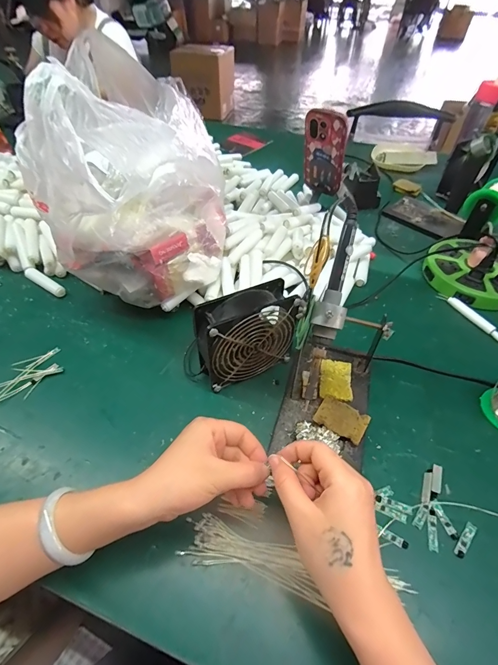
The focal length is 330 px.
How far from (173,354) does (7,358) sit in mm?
216

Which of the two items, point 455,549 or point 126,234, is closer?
point 455,549

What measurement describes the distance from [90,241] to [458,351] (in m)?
0.54

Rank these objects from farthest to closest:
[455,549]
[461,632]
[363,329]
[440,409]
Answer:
[363,329] → [440,409] → [455,549] → [461,632]

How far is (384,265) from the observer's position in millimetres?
612

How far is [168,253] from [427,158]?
30.50 inches

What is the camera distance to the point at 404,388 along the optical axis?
17.20 inches

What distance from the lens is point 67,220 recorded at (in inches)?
13.57

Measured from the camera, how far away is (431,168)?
2.819ft

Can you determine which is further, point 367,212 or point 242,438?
point 367,212

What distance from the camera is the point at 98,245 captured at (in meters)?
0.45

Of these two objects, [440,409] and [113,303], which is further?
[113,303]

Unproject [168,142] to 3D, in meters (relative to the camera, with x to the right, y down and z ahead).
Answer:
(-0.089, -0.211, 0.367)

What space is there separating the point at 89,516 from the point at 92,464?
0.387 feet

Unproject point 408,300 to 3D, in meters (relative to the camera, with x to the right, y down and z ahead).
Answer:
(0.264, -0.052, 0.548)

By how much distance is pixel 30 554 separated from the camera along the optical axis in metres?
0.26

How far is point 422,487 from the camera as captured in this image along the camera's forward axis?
350 millimetres

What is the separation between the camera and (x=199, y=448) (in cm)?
27.9

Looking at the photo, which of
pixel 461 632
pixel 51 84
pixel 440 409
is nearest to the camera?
pixel 51 84

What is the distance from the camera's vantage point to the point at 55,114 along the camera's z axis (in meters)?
0.26

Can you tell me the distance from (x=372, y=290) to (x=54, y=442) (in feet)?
1.67

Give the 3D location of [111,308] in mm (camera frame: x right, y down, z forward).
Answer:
(-219, -39, 525)

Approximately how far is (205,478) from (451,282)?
0.50 meters
